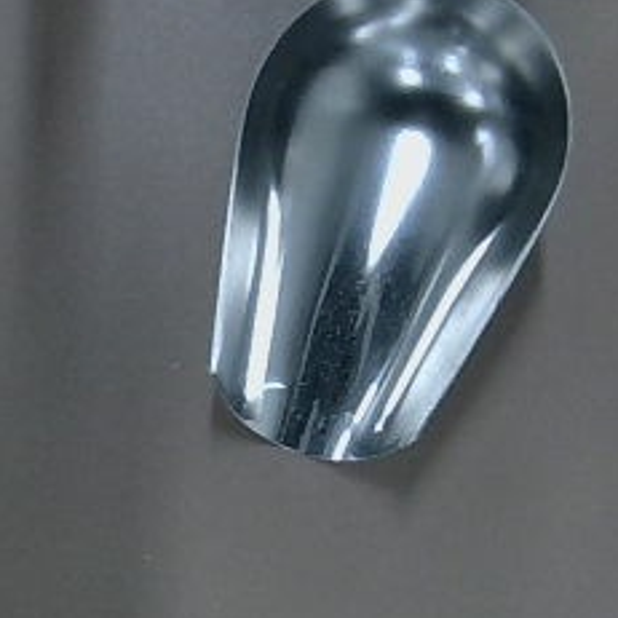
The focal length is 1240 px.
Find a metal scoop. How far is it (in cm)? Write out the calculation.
Pixel: (405, 140)
Opposite edges: (250, 103), (562, 165)
Size in pixels = √((562 - 250)² + (165 - 103)²) = 318 px
True size ≈ 9.5 cm
Depth = focal length · true size / size in pixels = 1240 · 9.5 / 318 = 37.0 cm
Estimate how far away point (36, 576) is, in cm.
40.7
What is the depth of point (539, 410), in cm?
39.8
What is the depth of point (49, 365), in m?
0.413
